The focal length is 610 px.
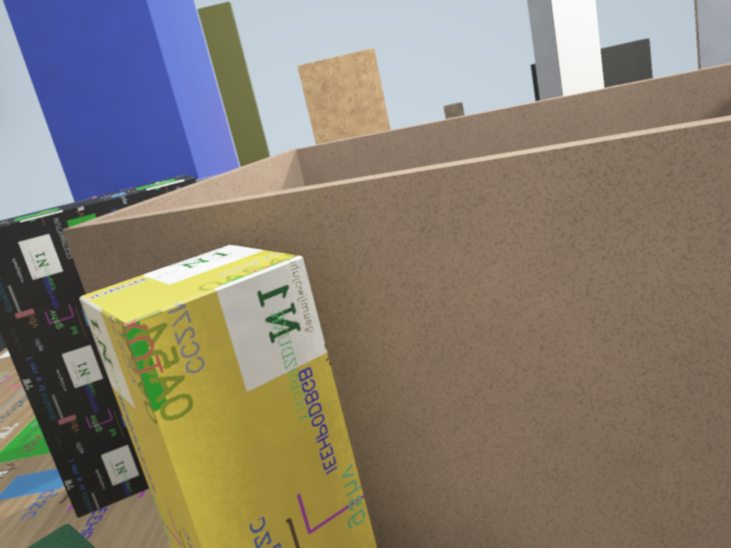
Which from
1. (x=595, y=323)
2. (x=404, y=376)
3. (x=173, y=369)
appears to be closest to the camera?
(x=173, y=369)

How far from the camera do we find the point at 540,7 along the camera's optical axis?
2.647 m

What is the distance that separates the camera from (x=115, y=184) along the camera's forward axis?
4.392 feet

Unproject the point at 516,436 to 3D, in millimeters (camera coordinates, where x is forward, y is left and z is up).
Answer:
(266, -66, -70)

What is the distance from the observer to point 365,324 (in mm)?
274

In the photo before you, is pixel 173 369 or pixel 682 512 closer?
pixel 173 369

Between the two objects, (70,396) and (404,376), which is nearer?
(404,376)

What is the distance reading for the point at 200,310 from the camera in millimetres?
206

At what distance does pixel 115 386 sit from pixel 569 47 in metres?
2.655

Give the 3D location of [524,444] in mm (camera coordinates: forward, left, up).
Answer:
(266, -69, -74)

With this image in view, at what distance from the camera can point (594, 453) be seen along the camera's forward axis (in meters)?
0.256

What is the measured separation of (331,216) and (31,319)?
27.5 centimetres

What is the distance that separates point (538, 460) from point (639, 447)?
0.041 meters

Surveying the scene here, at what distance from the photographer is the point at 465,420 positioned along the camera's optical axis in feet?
0.894

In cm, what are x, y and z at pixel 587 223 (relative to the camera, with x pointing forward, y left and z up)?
(22.5, -8.2, 1.9)

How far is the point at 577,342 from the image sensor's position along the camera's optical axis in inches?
9.52

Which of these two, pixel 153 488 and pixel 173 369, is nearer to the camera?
pixel 173 369

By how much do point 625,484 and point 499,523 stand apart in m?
0.062

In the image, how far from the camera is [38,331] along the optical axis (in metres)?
0.426

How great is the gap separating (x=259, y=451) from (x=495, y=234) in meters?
0.121

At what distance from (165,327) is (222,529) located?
0.254ft

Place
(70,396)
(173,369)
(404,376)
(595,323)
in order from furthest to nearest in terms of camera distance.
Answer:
1. (70,396)
2. (404,376)
3. (595,323)
4. (173,369)

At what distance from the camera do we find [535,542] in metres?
0.282
